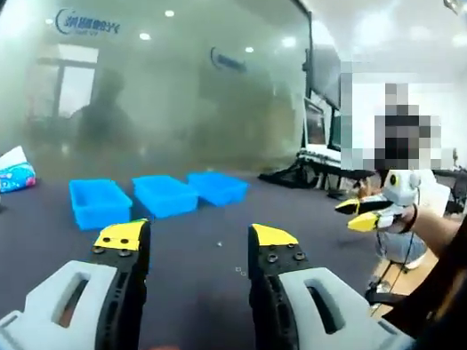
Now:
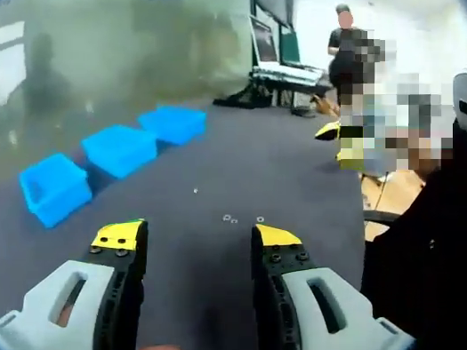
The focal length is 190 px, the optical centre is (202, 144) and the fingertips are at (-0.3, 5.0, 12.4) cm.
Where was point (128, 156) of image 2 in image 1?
[169, 201]
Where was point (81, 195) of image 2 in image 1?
[120, 217]
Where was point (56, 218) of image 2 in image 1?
[92, 226]
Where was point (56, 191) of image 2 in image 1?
[100, 205]
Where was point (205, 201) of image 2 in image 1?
[225, 255]
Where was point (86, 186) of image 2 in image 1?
[128, 213]
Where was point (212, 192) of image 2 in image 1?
[234, 248]
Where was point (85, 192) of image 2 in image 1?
[125, 216]
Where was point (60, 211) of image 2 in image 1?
[98, 222]
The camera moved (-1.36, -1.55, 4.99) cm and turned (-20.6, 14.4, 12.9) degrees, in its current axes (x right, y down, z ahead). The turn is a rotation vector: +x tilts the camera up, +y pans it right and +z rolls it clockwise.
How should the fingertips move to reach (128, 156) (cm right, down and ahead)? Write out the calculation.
In image 1: (169, 201)
Lens distortion: too large to triangulate
Depth by eye ≈ 34.1 cm
Right of the camera ≈ -14.1 cm
Down from the camera ≈ 2.3 cm
Offset = (right, down, depth) - fingertips = (-14.1, 2.3, 34.1) - (-0.3, 5.0, 12.4) = (-13.8, -2.7, 21.7) cm
Between the fingers? no
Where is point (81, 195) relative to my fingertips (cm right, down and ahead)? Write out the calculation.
In image 1: (120, 217)
Lens distortion: too large to triangulate
Depth by eye ≈ 26.2 cm
Right of the camera ≈ -20.4 cm
Down from the camera ≈ 8.6 cm
Offset = (right, down, depth) - fingertips = (-20.4, 8.6, 26.2) - (-0.3, 5.0, 12.4) = (-20.1, 3.6, 13.8) cm
Between the fingers? no
